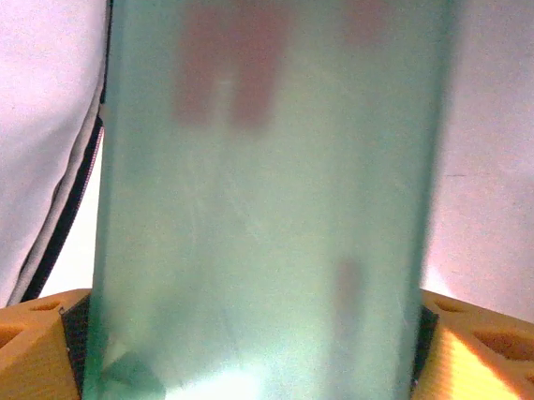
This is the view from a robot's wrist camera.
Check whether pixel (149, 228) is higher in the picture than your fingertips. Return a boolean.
True

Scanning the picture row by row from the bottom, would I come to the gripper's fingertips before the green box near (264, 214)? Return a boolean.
True

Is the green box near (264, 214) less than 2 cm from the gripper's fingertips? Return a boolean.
False

